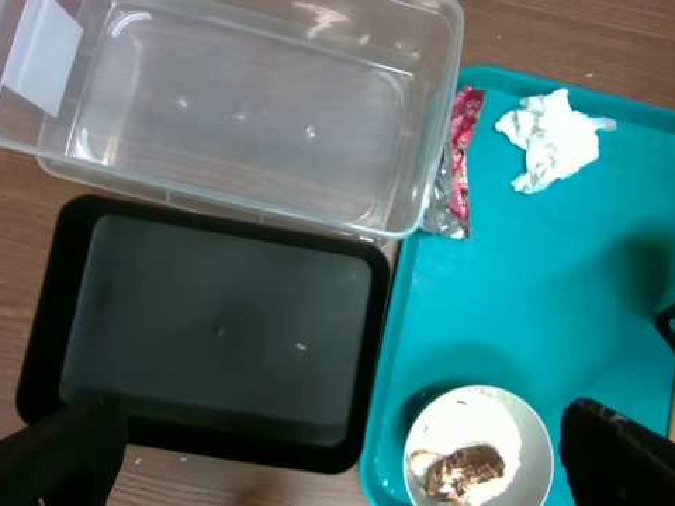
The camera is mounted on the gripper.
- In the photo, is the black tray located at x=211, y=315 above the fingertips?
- Yes.
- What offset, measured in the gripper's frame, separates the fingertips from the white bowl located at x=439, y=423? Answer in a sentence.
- It needs 80mm right, 230mm down and 216mm forward.
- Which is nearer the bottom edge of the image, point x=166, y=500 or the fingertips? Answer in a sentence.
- Point x=166, y=500 is closer to the bottom edge than the fingertips.
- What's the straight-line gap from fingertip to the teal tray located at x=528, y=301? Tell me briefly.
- Around 363mm, I'd say.
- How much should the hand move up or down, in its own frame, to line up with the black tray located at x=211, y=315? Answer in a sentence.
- Go 150mm down.
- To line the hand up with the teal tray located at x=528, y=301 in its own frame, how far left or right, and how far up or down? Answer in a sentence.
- Move the gripper 167mm right and 150mm down.
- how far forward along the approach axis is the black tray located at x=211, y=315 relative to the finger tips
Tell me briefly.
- 261mm along the approach axis.
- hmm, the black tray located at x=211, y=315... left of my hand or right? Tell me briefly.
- left
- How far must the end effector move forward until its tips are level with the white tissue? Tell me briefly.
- 339mm.
